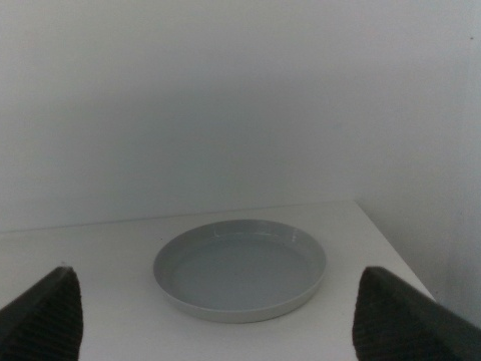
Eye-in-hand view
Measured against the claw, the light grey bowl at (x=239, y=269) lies right.
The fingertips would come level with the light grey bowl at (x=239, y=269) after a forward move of 34.2 centimeters.
